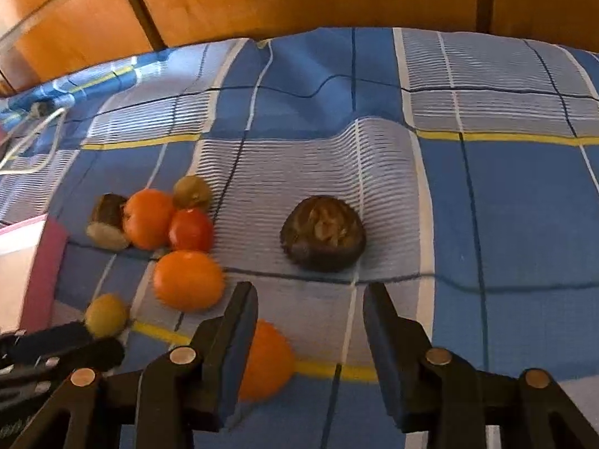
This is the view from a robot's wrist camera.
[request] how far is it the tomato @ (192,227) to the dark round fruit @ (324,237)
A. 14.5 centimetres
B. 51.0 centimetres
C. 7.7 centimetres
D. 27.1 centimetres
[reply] C
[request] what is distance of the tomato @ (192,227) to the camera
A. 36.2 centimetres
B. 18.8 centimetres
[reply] B
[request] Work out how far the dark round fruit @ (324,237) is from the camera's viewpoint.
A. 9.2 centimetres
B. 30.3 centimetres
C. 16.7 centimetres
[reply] C
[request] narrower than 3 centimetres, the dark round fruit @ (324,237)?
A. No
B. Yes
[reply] A
